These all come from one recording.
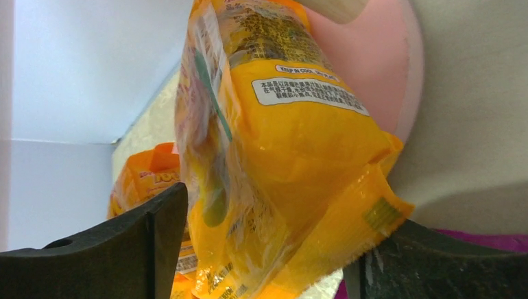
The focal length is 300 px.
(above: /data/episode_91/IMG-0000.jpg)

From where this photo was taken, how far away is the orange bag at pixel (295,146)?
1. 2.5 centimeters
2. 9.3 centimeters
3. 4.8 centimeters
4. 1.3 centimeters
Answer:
2
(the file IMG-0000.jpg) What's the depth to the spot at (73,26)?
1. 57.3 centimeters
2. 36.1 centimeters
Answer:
2
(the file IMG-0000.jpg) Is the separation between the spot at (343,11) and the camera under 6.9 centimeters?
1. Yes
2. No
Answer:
2
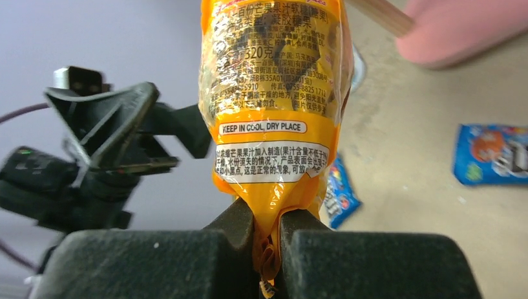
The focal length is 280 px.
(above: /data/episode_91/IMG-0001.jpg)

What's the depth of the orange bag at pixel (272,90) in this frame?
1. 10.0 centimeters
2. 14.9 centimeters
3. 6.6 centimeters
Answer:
1
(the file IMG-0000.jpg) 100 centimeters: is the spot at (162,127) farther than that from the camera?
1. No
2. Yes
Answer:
1
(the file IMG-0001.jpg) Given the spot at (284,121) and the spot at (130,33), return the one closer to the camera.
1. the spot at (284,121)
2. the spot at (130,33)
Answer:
1
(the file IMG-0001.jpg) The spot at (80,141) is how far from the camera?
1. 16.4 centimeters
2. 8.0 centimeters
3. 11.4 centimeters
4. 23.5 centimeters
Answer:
4
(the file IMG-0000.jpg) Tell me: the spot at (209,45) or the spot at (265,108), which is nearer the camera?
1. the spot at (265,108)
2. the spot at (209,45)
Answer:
1
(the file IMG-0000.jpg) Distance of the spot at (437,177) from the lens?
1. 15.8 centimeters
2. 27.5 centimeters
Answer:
1
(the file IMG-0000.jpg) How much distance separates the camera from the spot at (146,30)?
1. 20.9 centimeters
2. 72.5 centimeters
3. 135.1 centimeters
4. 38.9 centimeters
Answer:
4
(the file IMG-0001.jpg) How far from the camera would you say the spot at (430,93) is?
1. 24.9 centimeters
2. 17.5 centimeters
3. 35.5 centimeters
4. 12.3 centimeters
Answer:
3
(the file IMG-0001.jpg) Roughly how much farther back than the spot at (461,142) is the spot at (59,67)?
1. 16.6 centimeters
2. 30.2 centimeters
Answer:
2
